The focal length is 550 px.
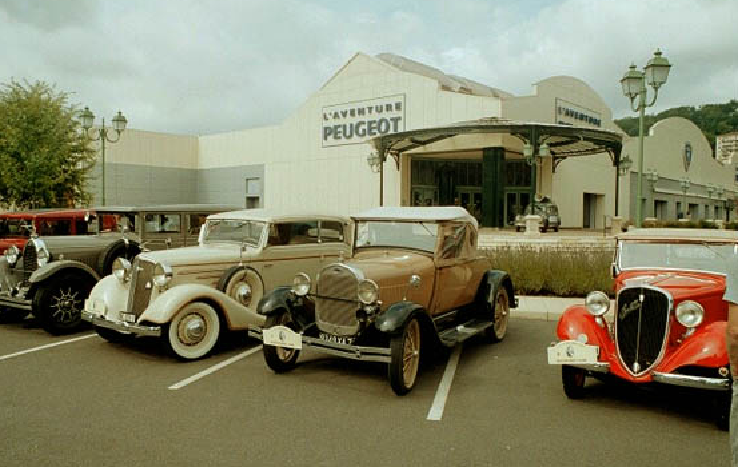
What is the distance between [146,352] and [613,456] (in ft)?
16.8

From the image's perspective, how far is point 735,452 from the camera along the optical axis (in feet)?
8.14

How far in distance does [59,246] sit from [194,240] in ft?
7.94

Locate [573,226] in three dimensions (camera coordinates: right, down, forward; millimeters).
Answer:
(11227, -413, 30637)

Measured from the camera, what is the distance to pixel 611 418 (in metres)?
4.64

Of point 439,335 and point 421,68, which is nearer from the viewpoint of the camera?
point 439,335

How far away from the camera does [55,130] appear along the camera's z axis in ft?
65.7

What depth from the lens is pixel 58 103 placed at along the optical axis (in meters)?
20.8

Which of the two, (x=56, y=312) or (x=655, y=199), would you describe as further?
(x=655, y=199)

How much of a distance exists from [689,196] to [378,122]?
32844 mm

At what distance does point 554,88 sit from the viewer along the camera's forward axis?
2764cm

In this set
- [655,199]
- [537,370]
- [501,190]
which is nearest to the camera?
[537,370]

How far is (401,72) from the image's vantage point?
1045 inches

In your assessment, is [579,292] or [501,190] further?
[501,190]

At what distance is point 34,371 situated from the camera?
5659 millimetres

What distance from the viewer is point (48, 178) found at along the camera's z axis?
19153mm

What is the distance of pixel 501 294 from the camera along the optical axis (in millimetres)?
7499

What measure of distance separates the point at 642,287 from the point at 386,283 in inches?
88.3

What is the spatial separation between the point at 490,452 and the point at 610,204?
34.2m

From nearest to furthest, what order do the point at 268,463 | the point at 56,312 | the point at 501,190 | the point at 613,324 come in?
the point at 268,463 → the point at 613,324 → the point at 56,312 → the point at 501,190

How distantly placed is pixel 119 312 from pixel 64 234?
16.8 feet

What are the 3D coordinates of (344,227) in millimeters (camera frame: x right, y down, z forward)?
(-390, -98, 8780)

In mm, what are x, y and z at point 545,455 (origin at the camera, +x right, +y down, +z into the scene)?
(1224, 1547, 3880)
